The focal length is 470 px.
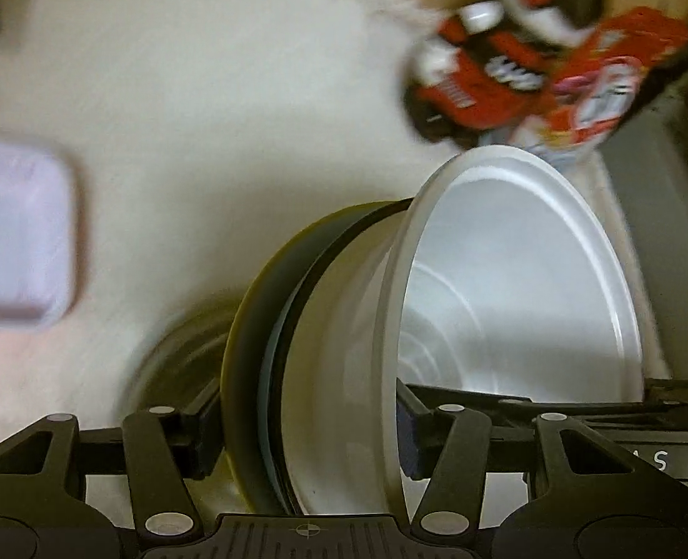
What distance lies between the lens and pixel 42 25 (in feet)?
0.803

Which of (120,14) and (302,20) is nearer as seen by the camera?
(120,14)

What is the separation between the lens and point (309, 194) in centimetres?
35.5

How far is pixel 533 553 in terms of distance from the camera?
0.052m

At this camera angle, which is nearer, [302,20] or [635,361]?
[635,361]

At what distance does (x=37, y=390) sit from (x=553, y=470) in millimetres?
260

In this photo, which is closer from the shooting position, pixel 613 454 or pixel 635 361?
pixel 613 454

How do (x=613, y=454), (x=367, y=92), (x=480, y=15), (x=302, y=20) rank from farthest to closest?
(x=367, y=92)
(x=302, y=20)
(x=480, y=15)
(x=613, y=454)

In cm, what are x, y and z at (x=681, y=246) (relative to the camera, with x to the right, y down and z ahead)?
(37.8, -3.5, 42.2)

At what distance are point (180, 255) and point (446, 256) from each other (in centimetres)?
18.7

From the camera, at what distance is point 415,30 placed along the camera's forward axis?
41.9cm

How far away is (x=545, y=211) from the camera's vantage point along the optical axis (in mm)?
156

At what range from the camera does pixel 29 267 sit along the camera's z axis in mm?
239

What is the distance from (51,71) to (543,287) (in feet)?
1.098

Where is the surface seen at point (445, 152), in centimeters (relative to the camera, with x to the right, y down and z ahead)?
(10.1, -12.4, 44.4)

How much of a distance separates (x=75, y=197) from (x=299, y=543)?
0.953 ft

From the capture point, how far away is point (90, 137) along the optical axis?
0.284 metres

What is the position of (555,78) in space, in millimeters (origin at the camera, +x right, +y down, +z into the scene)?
(179, -165, 335)

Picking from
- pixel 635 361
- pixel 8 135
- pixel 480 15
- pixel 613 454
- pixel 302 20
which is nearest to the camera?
pixel 613 454

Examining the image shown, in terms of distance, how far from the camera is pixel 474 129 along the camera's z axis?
435 mm

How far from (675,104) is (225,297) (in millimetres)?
560

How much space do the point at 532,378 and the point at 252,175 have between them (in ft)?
0.799

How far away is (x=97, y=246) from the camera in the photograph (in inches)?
10.57
